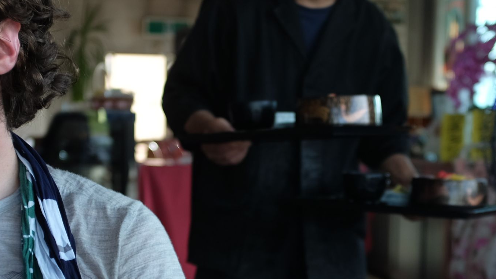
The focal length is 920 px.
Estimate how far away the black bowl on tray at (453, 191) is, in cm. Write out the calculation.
Edges: (411, 190), (487, 193)
True size ≈ 15.3 cm
Size in the image = √((487 - 411)² + (193 - 190)²) = 76 px
Distance = focal length · true size / size in the image = 920 · 15.3 / 76 = 185.2 cm
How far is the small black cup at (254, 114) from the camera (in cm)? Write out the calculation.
Edges: (232, 115), (276, 112)
True size ≈ 9.1 cm
Size in the image = √((276 - 232)² + (115 - 112)²) = 44 px
Distance = focal length · true size / size in the image = 920 · 9.1 / 44 = 190.3 cm
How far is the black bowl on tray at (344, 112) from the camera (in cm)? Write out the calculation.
Edges: (298, 109), (381, 110)
True size ≈ 16.7 cm
Size in the image = √((381 - 298)² + (110 - 109)²) = 83 px
Distance = focal length · true size / size in the image = 920 · 16.7 / 83 = 185.1 cm
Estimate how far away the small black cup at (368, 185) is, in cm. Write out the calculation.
Edges: (343, 182), (388, 184)
True size ≈ 9.6 cm
Size in the image = √((388 - 343)² + (184 - 182)²) = 45 px
Distance = focal length · true size / size in the image = 920 · 9.6 / 45 = 196.3 cm
